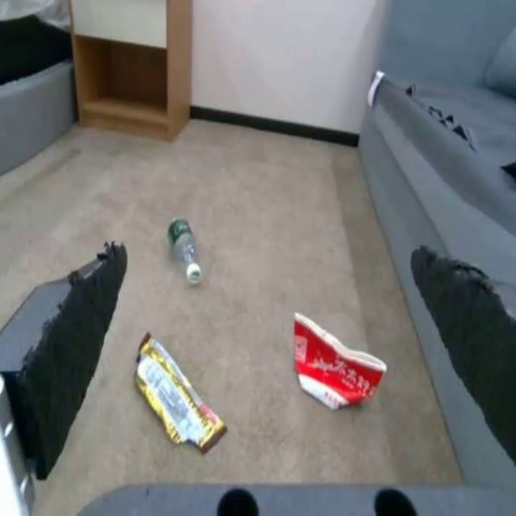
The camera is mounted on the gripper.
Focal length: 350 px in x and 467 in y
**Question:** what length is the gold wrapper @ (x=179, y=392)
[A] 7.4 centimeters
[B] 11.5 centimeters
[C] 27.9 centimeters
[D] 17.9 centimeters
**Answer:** D

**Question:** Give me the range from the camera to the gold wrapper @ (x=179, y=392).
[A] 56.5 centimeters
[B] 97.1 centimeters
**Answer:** A

